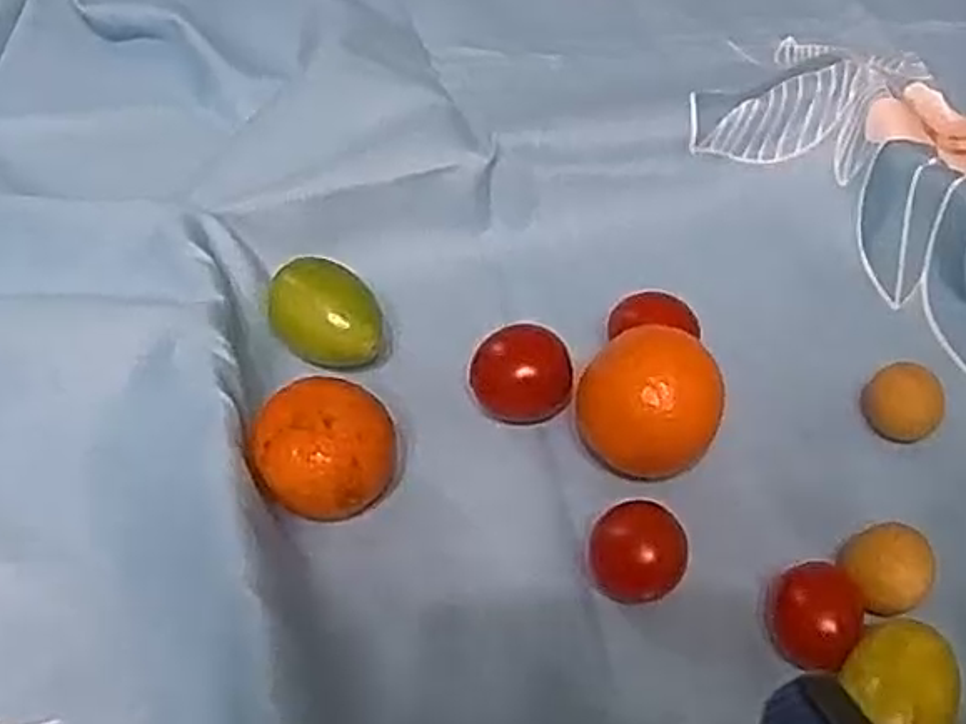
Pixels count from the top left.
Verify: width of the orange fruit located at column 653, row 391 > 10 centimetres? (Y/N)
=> N.
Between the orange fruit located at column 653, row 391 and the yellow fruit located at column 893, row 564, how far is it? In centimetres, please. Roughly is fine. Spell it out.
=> Nine centimetres.
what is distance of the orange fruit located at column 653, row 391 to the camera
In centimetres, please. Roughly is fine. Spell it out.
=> Twenty-eight centimetres.
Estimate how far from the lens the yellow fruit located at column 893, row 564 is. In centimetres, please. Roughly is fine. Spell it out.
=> Twenty-five centimetres.
